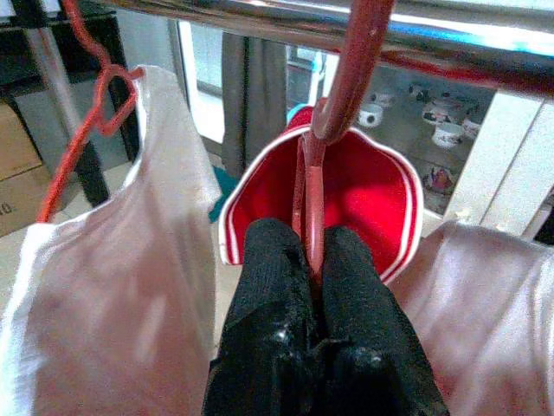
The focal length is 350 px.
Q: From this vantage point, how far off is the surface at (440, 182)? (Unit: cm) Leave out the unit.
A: 75.7
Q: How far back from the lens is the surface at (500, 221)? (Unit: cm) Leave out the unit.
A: 63.6
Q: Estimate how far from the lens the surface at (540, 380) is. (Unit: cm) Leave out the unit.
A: 18.3
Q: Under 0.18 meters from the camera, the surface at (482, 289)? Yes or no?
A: No
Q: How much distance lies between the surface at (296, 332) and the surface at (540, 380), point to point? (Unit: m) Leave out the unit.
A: 0.195
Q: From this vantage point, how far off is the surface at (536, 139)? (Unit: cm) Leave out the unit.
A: 54.0
